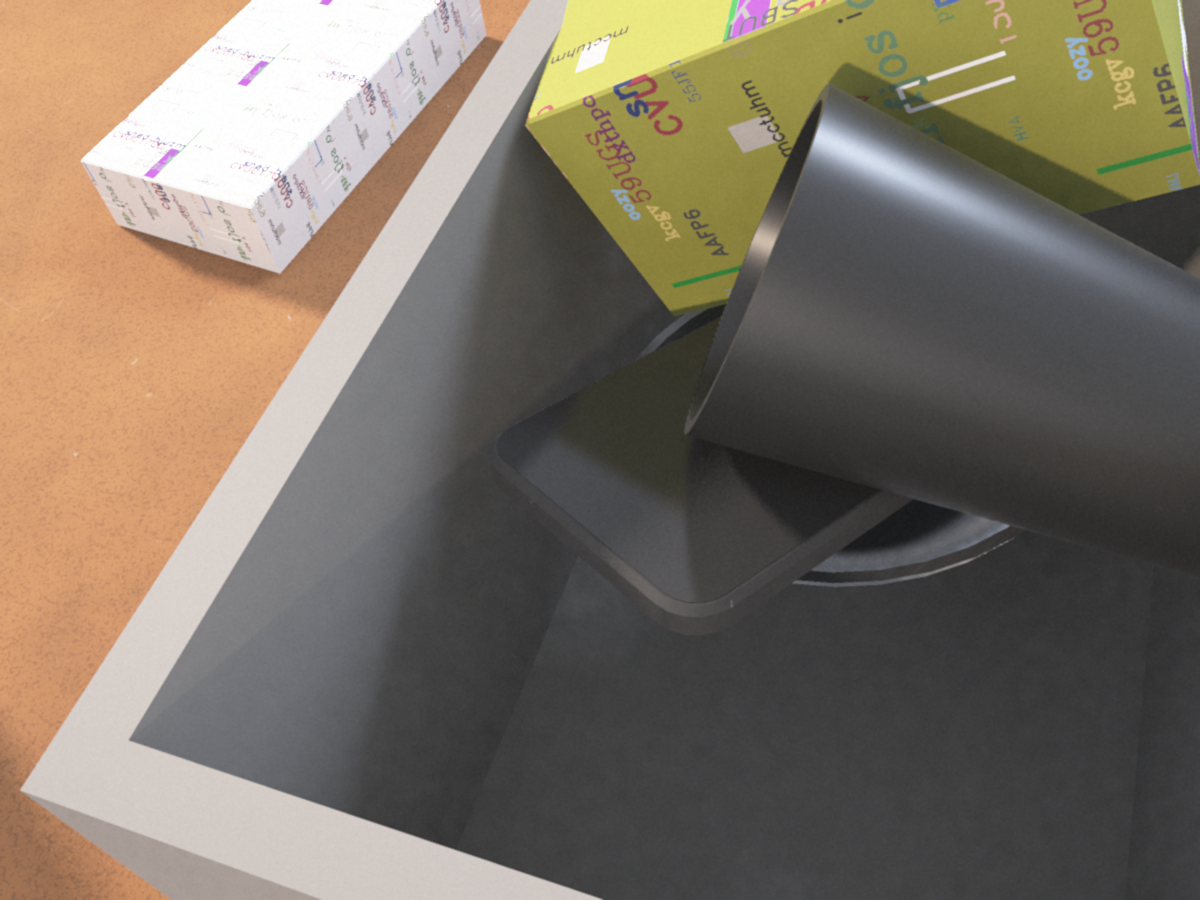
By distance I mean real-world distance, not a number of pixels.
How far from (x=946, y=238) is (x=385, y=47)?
38.8 centimetres

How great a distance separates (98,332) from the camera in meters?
0.481

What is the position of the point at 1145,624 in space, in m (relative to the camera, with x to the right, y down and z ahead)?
(0.165, 0.053, 0.349)

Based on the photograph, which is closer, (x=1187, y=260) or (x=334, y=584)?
(x=334, y=584)

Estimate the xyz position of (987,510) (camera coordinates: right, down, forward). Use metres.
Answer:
(0.073, 0.011, 0.216)

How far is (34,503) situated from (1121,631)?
37.8cm

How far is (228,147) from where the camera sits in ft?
1.595

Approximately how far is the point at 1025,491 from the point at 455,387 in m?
0.126

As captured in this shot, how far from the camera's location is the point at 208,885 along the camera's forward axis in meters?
0.186

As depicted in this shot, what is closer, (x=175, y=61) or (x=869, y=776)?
(x=869, y=776)

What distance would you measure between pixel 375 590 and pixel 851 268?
0.400 ft

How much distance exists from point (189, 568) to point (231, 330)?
11.72 inches

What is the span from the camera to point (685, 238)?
28.3 centimetres

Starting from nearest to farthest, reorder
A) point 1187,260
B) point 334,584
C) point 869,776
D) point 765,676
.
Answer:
point 334,584
point 869,776
point 765,676
point 1187,260

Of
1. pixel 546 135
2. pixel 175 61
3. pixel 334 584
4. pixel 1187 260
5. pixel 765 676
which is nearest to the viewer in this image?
pixel 334 584

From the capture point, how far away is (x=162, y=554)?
1.341 ft

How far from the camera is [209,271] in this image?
0.497 metres

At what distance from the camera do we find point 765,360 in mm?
196

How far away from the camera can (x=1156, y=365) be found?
0.196m

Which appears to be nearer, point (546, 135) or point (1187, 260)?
point (546, 135)

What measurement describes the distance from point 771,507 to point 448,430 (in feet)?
0.262

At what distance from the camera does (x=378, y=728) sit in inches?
10.37

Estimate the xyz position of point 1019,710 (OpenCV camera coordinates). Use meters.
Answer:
(0.122, 0.076, 0.337)
